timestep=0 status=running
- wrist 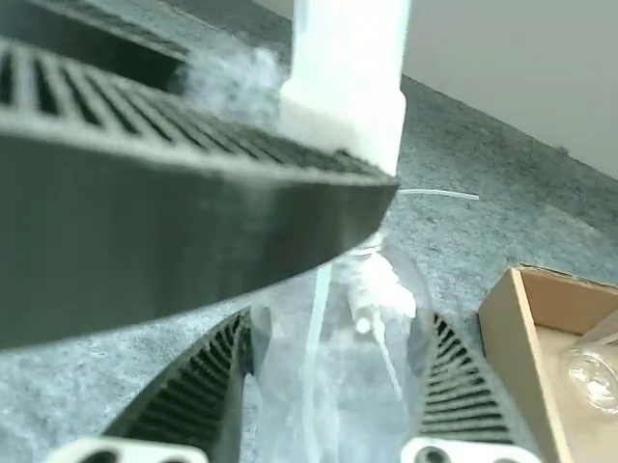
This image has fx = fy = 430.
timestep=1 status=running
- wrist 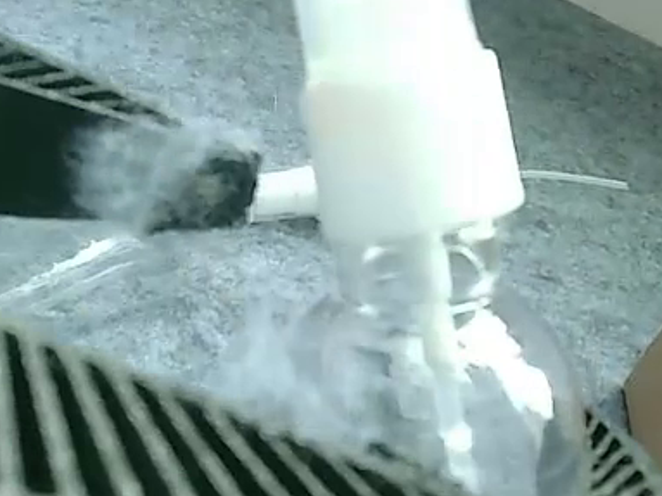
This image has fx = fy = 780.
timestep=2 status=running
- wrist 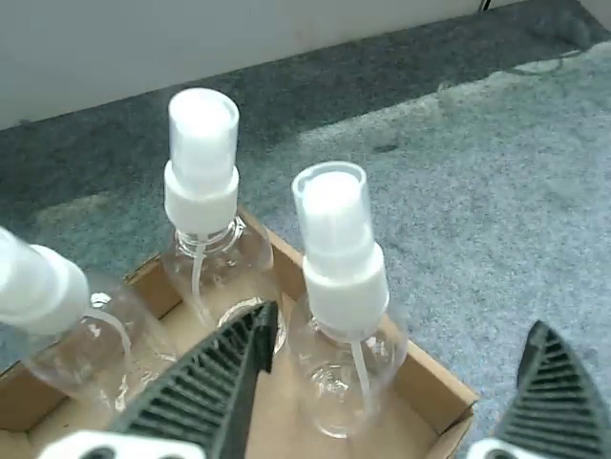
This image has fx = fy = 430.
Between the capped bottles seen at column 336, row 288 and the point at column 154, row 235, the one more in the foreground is the capped bottles seen at column 336, row 288.
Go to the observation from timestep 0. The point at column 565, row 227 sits 13 inches from the camera.
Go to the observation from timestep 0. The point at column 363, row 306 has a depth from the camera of 4 inches.
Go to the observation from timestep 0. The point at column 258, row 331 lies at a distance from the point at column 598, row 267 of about 12 inches.
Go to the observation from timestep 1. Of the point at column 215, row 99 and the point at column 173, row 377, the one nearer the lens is the point at column 173, row 377.
